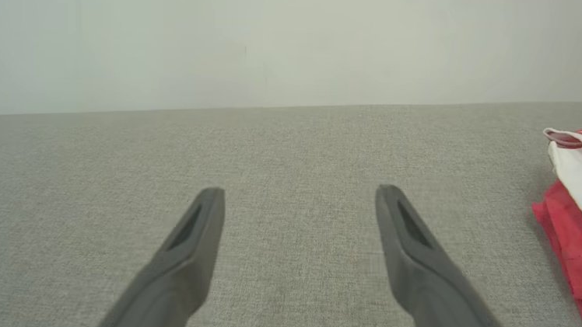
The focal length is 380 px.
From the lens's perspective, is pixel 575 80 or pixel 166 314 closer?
pixel 166 314

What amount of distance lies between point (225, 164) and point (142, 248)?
105 mm

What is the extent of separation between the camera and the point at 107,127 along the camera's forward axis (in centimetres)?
43.3

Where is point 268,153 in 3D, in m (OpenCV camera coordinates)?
(-0.019, -0.009, 0.338)

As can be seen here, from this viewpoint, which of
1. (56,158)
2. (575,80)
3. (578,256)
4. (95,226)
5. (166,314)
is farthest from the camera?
(575,80)

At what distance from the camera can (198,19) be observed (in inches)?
22.77

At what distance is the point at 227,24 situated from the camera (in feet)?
1.886

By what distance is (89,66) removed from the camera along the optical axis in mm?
637

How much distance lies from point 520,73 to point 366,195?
414 mm

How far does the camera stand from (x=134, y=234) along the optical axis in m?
0.258

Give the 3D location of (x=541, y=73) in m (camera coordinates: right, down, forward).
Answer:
(0.361, -0.131, 0.532)

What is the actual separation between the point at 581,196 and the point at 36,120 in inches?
21.84

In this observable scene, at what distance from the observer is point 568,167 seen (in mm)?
216

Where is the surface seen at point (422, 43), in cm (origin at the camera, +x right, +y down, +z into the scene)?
(18.8, -17.1, 54.2)

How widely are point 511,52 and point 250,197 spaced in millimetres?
459

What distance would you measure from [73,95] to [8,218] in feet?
1.428

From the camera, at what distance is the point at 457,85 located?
0.560 meters

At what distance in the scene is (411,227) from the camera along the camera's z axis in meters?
0.094

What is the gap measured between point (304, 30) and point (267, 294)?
1.455ft

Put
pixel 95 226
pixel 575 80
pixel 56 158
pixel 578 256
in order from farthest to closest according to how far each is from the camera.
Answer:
pixel 575 80, pixel 56 158, pixel 95 226, pixel 578 256

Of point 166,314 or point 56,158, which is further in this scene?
point 56,158

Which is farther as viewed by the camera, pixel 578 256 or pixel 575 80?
pixel 575 80

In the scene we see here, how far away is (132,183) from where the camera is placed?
31.3cm
